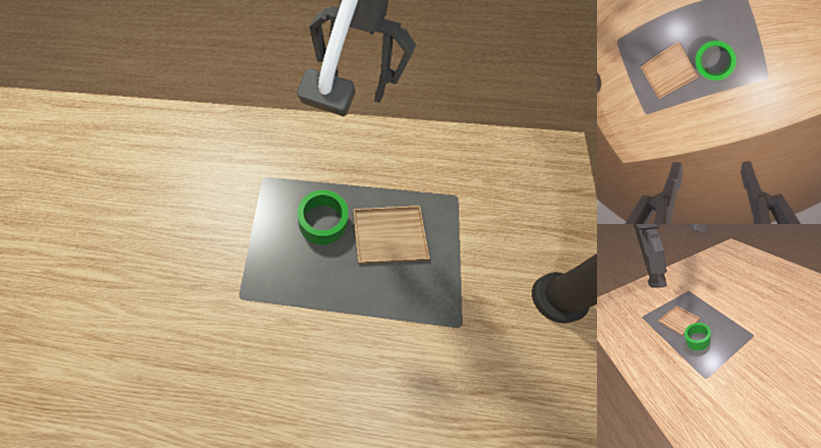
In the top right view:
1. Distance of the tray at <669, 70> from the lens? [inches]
14.4 in
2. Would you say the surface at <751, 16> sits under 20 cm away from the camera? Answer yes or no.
no
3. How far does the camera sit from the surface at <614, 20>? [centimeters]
29.3 cm
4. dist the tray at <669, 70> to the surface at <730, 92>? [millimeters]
187 mm
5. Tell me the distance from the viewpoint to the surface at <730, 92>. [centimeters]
39.5 cm
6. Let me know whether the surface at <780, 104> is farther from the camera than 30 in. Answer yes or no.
no
